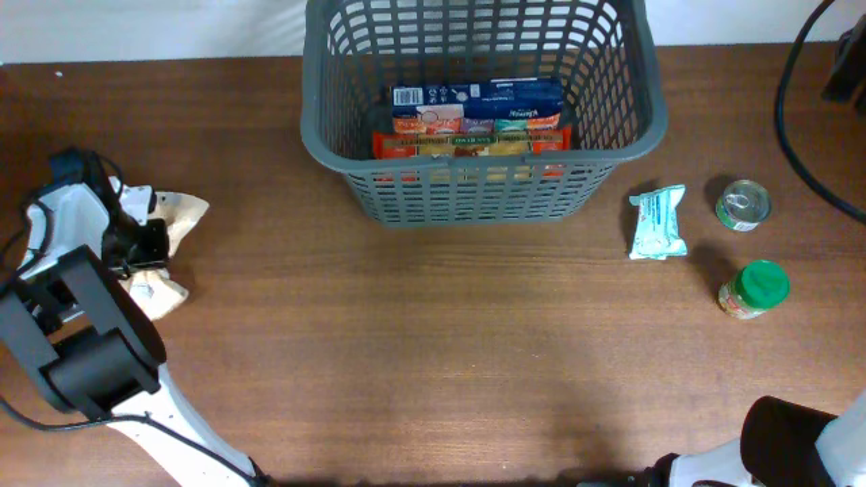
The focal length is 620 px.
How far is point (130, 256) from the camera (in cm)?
83.1
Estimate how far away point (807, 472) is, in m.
0.408
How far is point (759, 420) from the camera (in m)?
0.492
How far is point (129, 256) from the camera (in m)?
0.829
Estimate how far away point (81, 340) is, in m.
0.531
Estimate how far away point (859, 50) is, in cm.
46.9
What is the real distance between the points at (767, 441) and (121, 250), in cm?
75.7
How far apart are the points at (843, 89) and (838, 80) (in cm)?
0.9
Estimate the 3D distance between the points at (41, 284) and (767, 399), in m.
0.612
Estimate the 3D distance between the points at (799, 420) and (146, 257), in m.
0.786
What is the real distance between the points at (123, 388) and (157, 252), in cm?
33.0
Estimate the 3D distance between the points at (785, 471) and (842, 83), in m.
0.302
